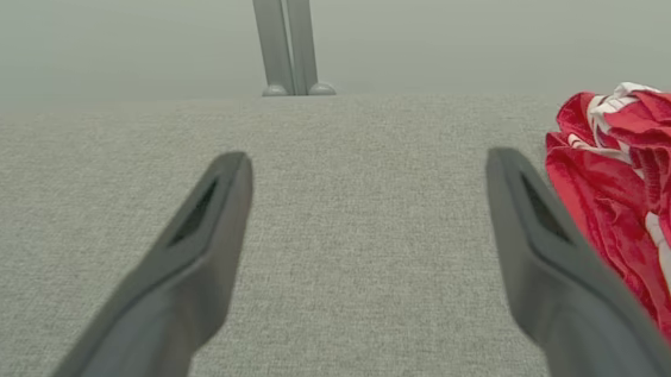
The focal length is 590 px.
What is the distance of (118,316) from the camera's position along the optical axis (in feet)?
0.248

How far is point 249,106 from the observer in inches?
20.32

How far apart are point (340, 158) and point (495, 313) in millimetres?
167

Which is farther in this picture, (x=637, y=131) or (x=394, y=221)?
(x=394, y=221)

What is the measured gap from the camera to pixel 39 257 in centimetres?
36.2

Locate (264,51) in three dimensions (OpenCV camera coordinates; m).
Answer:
(-0.100, -0.196, 0.822)

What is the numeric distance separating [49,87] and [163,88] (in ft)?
0.606

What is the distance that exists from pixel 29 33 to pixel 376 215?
0.720 meters

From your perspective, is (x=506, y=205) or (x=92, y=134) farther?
(x=92, y=134)

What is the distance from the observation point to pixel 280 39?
0.809 metres

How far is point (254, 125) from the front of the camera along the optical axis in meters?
0.483

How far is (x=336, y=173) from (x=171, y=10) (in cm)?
51.2

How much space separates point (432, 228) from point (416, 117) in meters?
0.148

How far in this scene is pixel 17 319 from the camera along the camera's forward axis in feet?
1.066

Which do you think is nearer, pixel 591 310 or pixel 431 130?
pixel 591 310

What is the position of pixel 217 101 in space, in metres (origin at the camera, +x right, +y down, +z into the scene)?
(-0.107, -0.080, 0.532)

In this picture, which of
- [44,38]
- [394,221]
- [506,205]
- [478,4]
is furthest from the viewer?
[44,38]

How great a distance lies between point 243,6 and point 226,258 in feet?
2.453

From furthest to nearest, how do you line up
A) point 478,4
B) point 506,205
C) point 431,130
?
point 478,4
point 431,130
point 506,205

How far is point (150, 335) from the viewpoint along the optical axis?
74mm

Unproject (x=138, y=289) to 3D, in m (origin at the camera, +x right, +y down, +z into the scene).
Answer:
(-0.026, 0.013, 0.079)

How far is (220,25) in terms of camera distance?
80.4 centimetres

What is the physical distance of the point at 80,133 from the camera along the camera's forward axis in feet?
1.623
